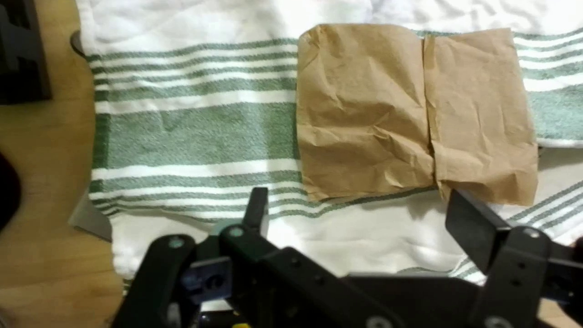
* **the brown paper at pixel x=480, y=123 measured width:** 0.083 m.
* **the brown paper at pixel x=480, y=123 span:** 0.157 m.
